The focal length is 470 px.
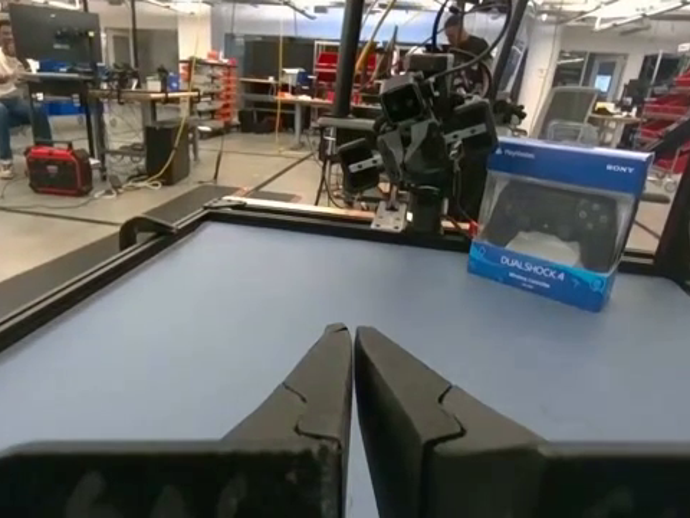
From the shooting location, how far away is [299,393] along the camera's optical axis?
0.232ft

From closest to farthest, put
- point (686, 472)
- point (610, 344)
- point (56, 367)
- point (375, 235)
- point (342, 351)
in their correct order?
point (686, 472) < point (342, 351) < point (56, 367) < point (610, 344) < point (375, 235)

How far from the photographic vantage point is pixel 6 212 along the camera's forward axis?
2660mm

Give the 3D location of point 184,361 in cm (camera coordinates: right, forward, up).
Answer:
(-12.8, 36.2, -8.2)

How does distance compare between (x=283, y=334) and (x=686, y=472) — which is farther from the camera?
(x=283, y=334)

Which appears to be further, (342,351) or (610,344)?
(610,344)

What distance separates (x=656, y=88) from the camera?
3784 millimetres

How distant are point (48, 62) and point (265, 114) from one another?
82.02 inches

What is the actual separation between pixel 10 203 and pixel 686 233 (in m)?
3.37

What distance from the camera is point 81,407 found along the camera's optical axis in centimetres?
30.5

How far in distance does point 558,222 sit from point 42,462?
0.57 meters

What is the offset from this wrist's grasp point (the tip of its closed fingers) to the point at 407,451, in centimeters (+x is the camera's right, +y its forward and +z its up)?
(0.7, -4.2, -0.8)

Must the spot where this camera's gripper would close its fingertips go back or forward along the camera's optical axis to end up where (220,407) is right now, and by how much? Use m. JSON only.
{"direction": "forward", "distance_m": 0.209}

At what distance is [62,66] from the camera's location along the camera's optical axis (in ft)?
11.02

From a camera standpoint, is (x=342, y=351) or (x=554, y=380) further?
(x=554, y=380)

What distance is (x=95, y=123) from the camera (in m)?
3.52

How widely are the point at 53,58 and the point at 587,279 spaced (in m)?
3.92

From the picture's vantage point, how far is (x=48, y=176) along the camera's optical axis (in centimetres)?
323.3

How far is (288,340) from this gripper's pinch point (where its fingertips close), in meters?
0.30

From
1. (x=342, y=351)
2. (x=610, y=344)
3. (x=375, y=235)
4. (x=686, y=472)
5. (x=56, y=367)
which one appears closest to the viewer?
(x=686, y=472)

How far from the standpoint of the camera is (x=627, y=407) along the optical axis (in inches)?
14.43

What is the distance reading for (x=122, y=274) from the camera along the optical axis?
1.622 ft

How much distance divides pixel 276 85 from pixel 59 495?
5054 mm

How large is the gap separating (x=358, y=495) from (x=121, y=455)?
0.25 m

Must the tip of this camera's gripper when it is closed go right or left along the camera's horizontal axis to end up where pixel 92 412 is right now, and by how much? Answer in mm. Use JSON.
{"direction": "left", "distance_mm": 174}

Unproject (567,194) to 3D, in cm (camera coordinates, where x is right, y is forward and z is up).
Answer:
(24.1, 52.6, 7.0)

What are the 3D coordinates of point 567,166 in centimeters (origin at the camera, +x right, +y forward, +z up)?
(23.8, 51.8, 10.0)
